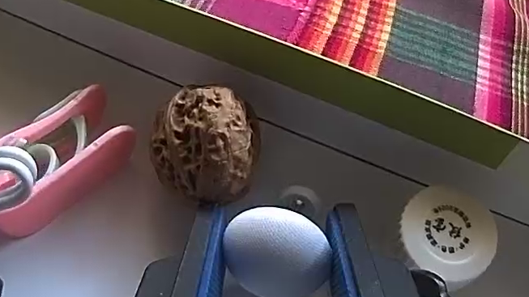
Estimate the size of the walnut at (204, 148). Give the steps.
Real size: about 2.8 cm
Opposite edges: (204, 86), (204, 201)
Size in pixels = 201 - 86 = 115 px
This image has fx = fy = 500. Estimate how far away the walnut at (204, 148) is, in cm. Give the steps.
Distance from the camera = focal length * real size / size in pixels = 500 * 2.8 / 115 = 12.2 cm
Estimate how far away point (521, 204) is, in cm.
12.8
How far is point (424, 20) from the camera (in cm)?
19.0
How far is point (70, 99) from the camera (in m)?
0.13
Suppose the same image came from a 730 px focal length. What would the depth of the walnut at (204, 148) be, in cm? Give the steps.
Distance from the camera = focal length * real size / size in pixels = 730 * 2.8 / 115 = 17.8 cm
